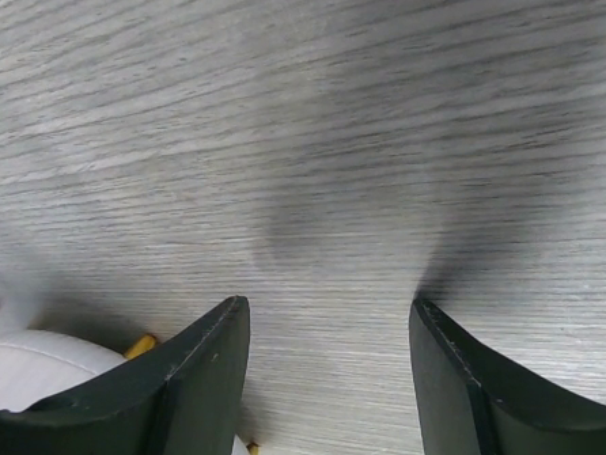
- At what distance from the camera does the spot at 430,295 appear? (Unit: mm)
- 143 millimeters.
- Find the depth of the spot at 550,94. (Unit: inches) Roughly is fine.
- 4 inches.
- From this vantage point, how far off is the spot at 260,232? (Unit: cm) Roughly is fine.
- 15 centimeters.
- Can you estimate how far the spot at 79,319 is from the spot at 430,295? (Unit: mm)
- 165 millimeters.
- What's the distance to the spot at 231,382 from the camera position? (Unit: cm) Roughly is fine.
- 12 centimeters.
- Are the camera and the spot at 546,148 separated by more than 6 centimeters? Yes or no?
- Yes.
